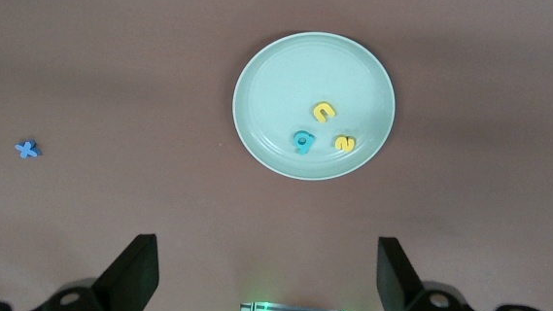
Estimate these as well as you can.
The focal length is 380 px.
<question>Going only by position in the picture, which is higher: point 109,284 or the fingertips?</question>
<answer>the fingertips</answer>
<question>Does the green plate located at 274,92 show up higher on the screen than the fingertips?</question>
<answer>yes</answer>
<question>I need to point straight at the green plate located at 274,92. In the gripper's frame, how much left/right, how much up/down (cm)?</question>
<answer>left by 1.3 cm, up by 4.3 cm</answer>
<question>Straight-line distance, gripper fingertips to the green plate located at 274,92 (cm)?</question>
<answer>32.0 cm</answer>
